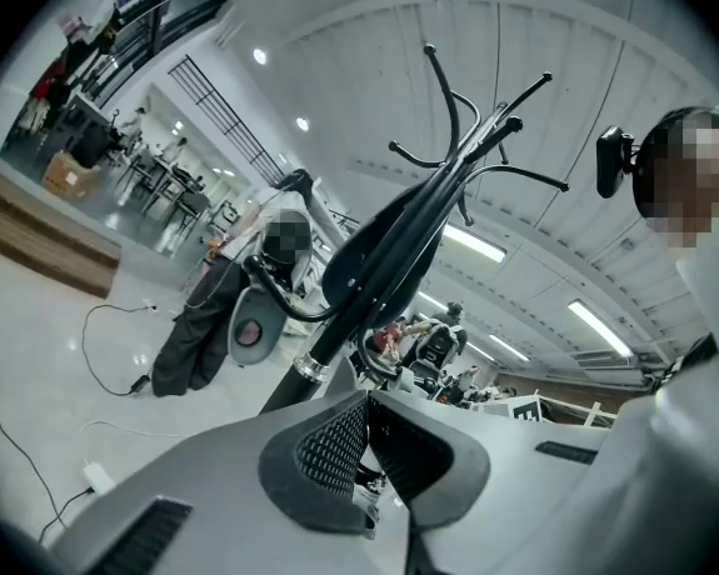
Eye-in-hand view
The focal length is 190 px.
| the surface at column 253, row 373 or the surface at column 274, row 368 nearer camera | the surface at column 253, row 373 |
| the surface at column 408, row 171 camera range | 2.21 m |
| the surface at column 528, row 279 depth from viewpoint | 2.14 m |
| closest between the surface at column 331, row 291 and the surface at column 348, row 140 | the surface at column 331, row 291 |
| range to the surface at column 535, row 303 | 2.36 m |
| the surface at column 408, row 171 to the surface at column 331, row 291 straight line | 2.57 m |
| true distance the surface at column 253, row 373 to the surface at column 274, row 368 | 0.36 m |
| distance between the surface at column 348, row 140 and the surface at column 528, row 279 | 3.25 m |
